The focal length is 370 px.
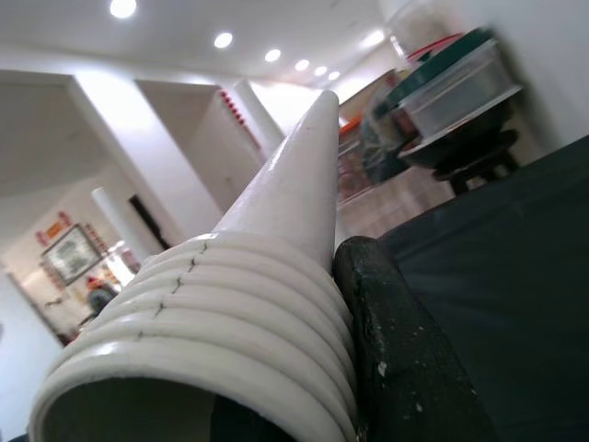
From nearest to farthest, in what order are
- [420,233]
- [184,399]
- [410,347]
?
[410,347]
[184,399]
[420,233]

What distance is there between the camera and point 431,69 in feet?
3.337

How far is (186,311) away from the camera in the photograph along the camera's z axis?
66 mm

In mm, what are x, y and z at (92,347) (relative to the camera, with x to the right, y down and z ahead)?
(-35, 22, 64)

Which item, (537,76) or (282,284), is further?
(537,76)

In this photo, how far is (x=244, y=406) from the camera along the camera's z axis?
2.52 inches

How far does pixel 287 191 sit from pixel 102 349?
0.189 ft

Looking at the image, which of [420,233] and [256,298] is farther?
[420,233]

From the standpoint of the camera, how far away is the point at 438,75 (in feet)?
3.308

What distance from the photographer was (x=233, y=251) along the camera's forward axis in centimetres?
7.2

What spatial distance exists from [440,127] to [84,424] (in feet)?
3.645

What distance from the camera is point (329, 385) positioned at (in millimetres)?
66

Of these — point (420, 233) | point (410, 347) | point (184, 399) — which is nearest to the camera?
point (410, 347)

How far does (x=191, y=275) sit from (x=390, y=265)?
0.133ft

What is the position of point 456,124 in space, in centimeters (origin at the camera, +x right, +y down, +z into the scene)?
(44.4, -25.0, 101.5)

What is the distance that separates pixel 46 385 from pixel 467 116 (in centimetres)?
111.2

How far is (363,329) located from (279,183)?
0.166ft

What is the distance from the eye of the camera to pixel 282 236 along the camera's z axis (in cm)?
8.7

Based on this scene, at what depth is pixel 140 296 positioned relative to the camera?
0.234ft

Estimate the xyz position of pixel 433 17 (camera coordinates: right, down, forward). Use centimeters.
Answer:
(47.4, -67.9, 127.1)

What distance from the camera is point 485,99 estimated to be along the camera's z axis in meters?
0.986

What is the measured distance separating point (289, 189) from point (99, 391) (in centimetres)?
6.4

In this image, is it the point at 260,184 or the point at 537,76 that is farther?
the point at 537,76
